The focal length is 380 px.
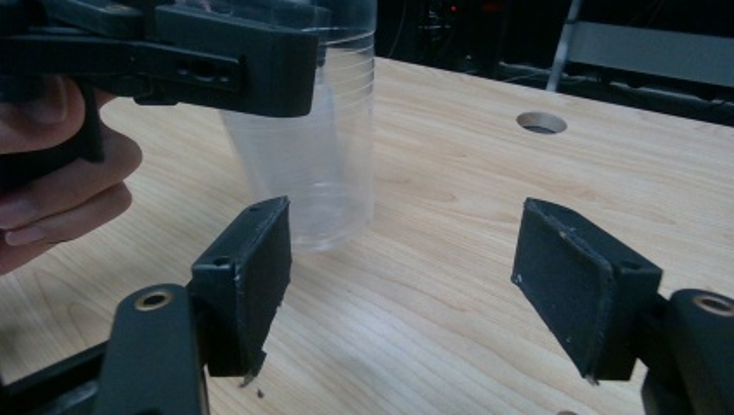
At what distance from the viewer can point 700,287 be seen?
229 mm

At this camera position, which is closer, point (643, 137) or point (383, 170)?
point (383, 170)

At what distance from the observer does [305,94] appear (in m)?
0.11

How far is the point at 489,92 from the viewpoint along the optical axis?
456 mm

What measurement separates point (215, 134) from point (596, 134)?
0.39m

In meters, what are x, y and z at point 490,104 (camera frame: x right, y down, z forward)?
(0.143, -0.118, 0.431)

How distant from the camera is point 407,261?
0.25 m

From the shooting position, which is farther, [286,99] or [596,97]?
[596,97]

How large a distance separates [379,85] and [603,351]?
1.478 ft

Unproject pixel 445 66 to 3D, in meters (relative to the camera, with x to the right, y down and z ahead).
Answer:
(0.417, -0.739, 1.973)

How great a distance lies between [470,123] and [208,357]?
14.69 inches

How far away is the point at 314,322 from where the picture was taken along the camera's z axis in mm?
219

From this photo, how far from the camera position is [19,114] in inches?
4.12

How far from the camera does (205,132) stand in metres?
0.40

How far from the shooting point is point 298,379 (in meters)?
0.19

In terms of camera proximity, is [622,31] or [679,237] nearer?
[679,237]

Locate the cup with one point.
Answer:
(315, 130)

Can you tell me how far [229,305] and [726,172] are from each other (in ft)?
1.37
